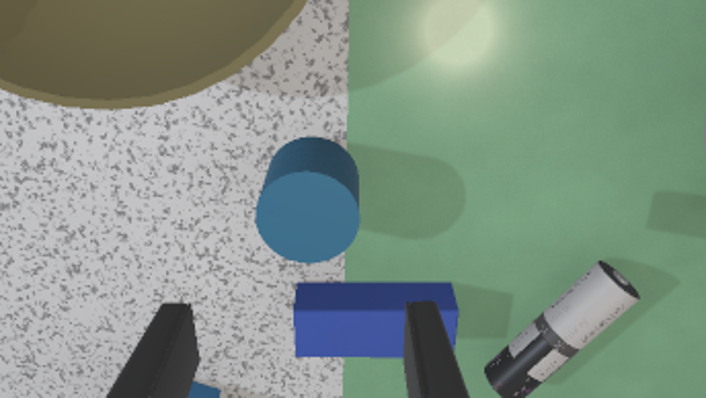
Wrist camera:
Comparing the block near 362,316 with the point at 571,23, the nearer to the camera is the point at 571,23.
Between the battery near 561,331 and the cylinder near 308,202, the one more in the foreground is the cylinder.
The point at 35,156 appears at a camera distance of nine inches.
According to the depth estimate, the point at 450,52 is eight inches from the camera.
